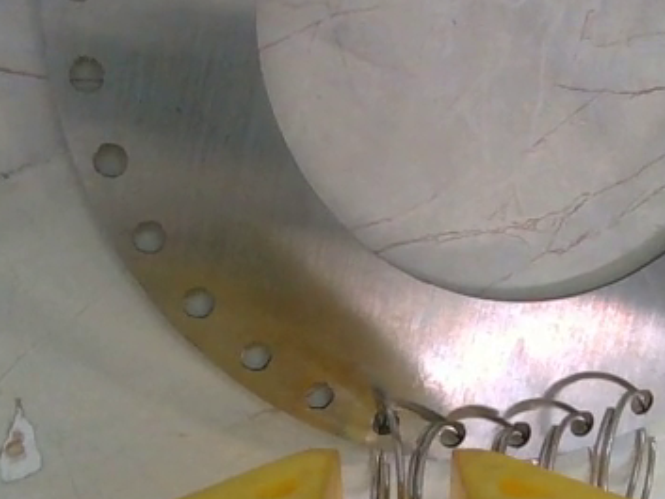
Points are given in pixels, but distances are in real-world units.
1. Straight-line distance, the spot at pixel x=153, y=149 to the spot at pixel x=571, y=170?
6.4 centimeters
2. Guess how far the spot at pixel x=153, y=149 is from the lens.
10.1 centimeters
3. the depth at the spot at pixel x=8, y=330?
10.3 centimeters
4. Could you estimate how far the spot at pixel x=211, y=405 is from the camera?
11.1 centimeters
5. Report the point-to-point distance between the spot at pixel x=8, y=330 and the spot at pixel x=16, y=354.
0.4 centimeters
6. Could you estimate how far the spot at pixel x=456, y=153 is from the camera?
11.1 centimeters
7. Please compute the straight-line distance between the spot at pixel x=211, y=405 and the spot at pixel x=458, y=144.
5.3 centimeters
